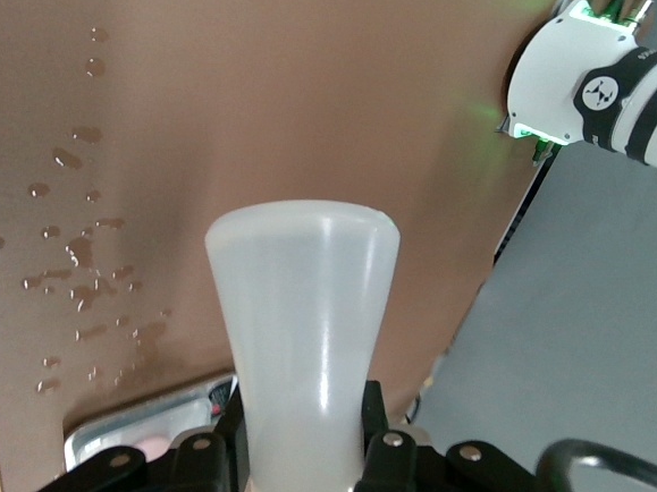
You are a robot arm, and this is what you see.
### How much distance lies between the spot at pixel (119, 28) and the spot at pixel (320, 142), point to point? Give it in inches. No need to be exact.
8

### How much distance lies between the spot at pixel (487, 82) and the spot at pixel (84, 396), point to point? Give it in inches. No need to be exact.
23

### How much distance lies between the spot at pixel (517, 26) and the spot at pixel (419, 489), point to point? Give it in inches. No need to be exact.
23

